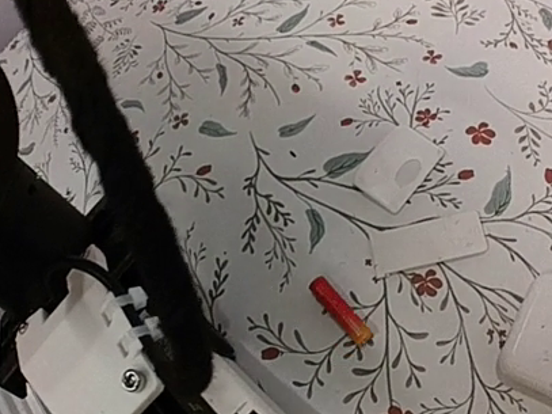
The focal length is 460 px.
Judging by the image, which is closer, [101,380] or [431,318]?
[101,380]

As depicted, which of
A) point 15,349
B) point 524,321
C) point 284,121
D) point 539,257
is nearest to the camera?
point 15,349

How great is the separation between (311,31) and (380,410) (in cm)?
26.5

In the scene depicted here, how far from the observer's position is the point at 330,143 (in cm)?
28.6

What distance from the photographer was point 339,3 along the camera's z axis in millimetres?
338

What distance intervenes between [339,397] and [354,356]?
0.02 meters

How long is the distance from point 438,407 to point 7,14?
675 mm

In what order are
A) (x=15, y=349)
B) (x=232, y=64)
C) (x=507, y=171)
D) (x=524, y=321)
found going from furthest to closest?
1. (x=232, y=64)
2. (x=507, y=171)
3. (x=524, y=321)
4. (x=15, y=349)

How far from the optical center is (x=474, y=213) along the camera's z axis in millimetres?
232

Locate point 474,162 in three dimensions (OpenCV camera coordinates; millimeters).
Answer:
(113, -26, 248)

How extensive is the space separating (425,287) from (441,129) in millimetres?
97

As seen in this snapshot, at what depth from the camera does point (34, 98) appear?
0.44m

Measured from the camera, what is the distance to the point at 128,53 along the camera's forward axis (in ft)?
1.33

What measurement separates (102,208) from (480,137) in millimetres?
212

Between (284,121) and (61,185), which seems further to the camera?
(61,185)

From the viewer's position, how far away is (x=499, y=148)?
9.67 inches

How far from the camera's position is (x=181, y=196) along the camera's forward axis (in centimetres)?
30.9

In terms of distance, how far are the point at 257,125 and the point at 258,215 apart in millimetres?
67

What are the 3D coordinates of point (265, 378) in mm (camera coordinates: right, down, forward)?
(-6, 92, 238)

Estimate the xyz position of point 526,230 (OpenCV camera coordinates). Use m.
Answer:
(0.133, 0.011, 0.222)

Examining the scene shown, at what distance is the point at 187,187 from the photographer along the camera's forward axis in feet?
1.02

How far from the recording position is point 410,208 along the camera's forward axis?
0.822ft

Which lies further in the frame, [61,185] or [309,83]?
[61,185]
